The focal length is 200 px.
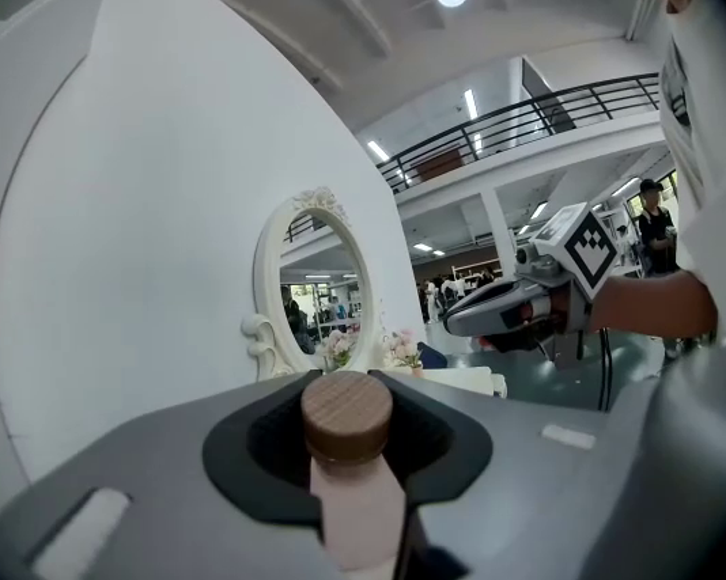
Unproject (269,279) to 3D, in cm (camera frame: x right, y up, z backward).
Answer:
(-22.0, 2.5, -45.4)

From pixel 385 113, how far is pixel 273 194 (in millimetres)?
4506

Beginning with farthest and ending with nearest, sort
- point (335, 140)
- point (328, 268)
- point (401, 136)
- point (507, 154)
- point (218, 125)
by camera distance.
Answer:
point (401, 136), point (507, 154), point (335, 140), point (328, 268), point (218, 125)

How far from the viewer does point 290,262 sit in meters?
0.57

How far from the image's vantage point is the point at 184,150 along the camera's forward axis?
12.47 inches

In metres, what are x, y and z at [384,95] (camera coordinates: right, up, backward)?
(0.499, 3.735, -3.026)

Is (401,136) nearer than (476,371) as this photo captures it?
No

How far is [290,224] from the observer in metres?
0.54

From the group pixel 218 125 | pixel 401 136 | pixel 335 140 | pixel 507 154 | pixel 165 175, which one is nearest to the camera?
pixel 165 175

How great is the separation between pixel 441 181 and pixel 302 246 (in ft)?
10.09

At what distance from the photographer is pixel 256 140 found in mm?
502

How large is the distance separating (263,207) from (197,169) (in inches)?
7.86

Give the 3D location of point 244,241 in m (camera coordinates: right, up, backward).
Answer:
(-0.292, 0.120, -0.447)

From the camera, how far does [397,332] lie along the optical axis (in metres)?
0.73

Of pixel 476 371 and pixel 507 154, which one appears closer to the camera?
pixel 476 371

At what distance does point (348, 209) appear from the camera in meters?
0.90

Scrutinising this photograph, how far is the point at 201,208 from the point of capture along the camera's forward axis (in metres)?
0.36

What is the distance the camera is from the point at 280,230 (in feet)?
1.65

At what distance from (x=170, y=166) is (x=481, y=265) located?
7.94 meters

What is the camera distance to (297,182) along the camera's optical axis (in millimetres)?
639

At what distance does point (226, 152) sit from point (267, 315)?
458 mm

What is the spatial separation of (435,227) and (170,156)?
180.36 inches

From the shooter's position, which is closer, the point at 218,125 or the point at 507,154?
the point at 218,125
